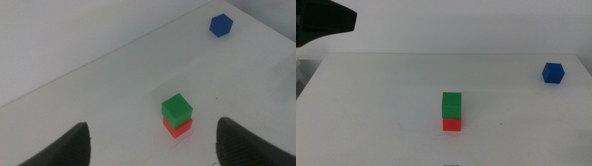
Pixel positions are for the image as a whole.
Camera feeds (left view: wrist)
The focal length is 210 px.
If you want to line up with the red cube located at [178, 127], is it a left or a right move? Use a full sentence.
To center on the red cube located at [178, 127], the arm must translate right.
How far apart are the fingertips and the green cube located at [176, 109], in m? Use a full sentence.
The green cube located at [176, 109] lies roughly 0.336m from the fingertips.
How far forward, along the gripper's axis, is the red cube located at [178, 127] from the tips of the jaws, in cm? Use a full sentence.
The approach-axis offset between the TCP and the red cube located at [178, 127] is 30.6cm.
